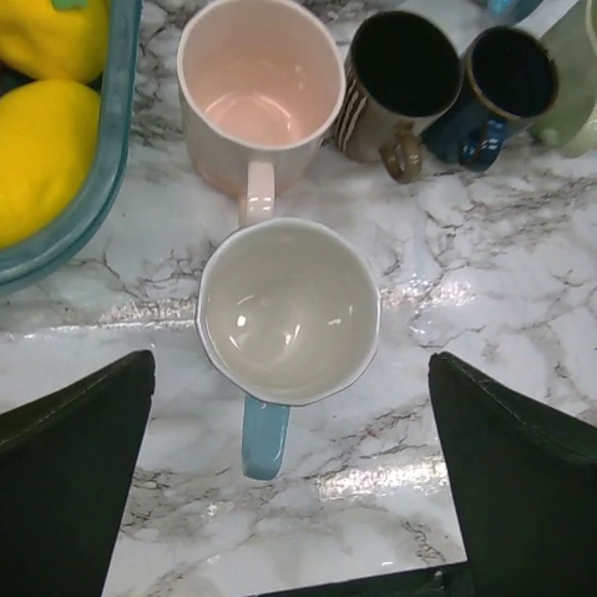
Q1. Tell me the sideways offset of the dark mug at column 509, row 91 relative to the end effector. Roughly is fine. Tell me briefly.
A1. It comes to 144 millimetres right.

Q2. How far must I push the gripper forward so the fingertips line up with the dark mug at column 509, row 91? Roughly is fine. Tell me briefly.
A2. Looks like 248 millimetres.

